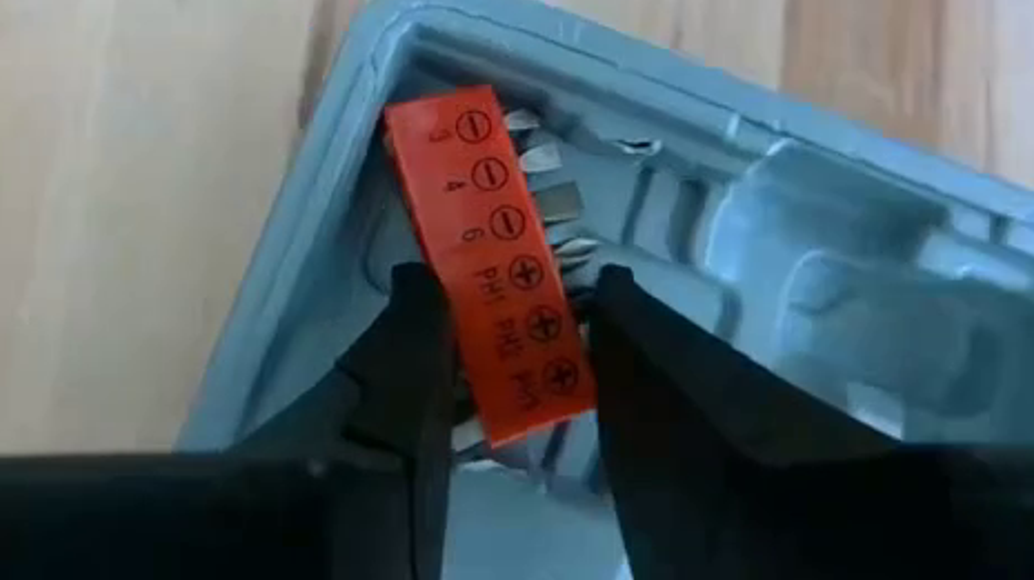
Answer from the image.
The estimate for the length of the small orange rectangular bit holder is 0.05 metres.
